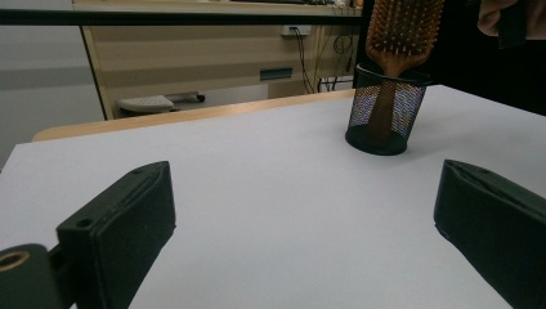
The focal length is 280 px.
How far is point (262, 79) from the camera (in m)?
1.612
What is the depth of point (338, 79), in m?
1.842
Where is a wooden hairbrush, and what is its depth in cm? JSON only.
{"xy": [404, 23], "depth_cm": 34.2}
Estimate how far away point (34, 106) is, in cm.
112.2
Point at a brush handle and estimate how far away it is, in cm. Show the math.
Pixel: (380, 122)
Opposite edges: (376, 146), (386, 81)
Apparent span = √((386 - 376)² + (146 - 81)²) = 66 px
True span ≈ 8.0 cm
Distance from the camera = focal length × true span / apparent span = 280 × 8.0 / 66 = 33.9 cm
